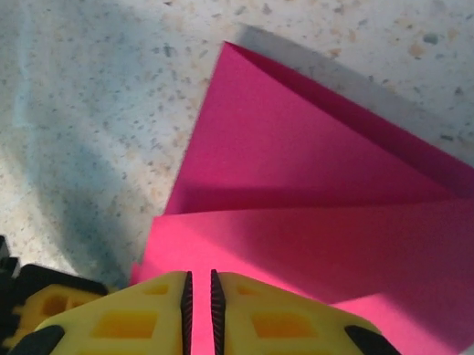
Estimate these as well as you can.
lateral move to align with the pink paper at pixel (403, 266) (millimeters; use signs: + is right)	47
